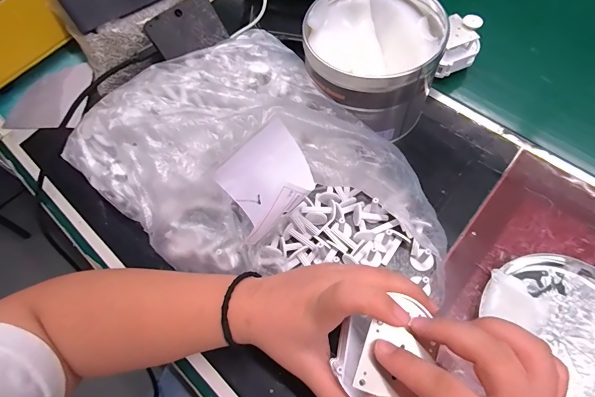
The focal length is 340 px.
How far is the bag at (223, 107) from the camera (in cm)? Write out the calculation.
Opposite edges: (190, 52), (441, 300)
True size ≈ 32.5 cm
Apparent size = √((441 − 190)² + (300 − 52)²) = 353 px
Depth = focal length × true size / apparent size = 340 × 32.5 / 353 = 31.3 cm
